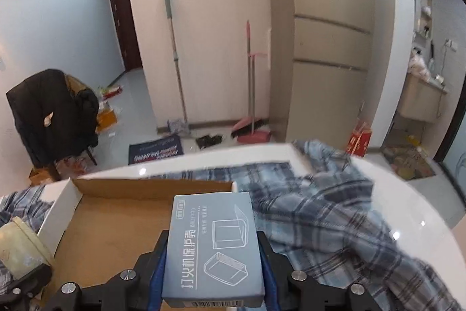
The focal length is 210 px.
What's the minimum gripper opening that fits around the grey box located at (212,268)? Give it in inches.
1.8
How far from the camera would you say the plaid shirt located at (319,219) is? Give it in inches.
7.8
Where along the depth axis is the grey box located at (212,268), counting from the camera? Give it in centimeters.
8.8
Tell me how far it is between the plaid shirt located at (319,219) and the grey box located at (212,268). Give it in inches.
6.3
